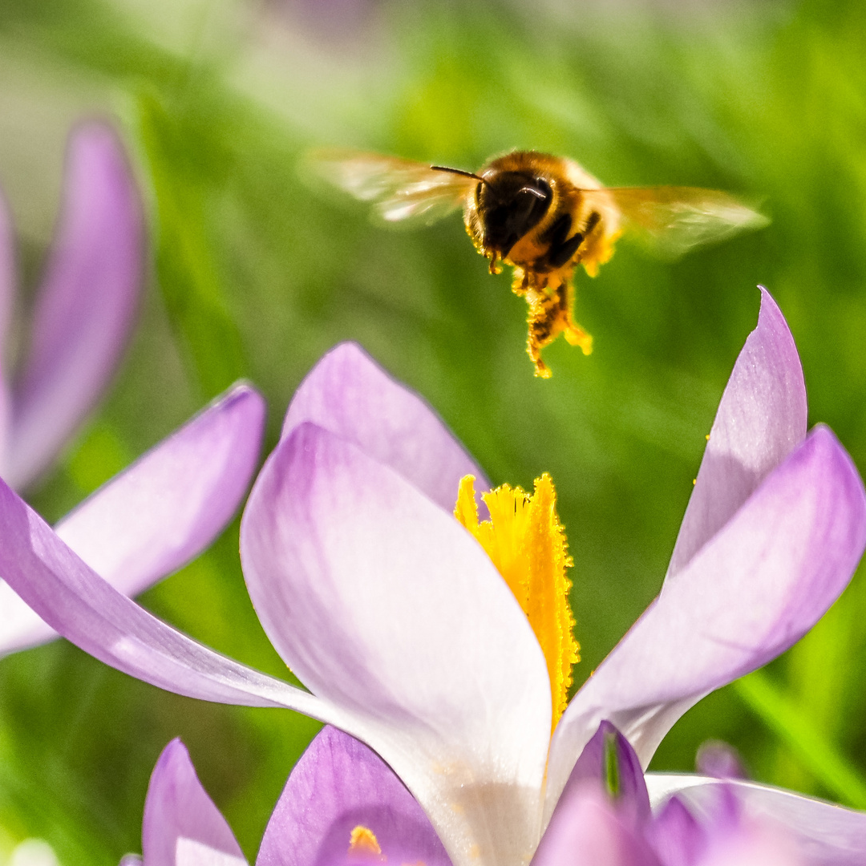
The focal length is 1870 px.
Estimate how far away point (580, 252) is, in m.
0.094
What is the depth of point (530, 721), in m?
0.063
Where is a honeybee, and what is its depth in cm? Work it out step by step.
Pixel: (539, 220)
Endpoints: (310, 164), (764, 223)
Span in pixels = sqrt((764 - 310)^2 + (223 - 164)^2) = 458 px
Real span: about 2.3 cm
Distance from the camera = focal length * real span / span in pixels = 1870 * 2.3 / 458 = 9.4 cm
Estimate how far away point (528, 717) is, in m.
0.063
